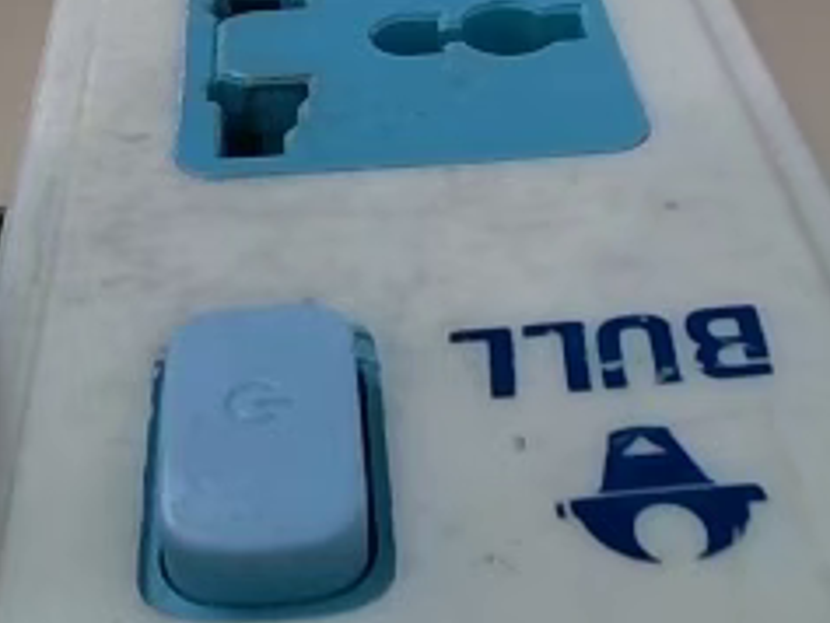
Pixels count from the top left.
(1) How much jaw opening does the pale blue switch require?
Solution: roughly 0.4 in
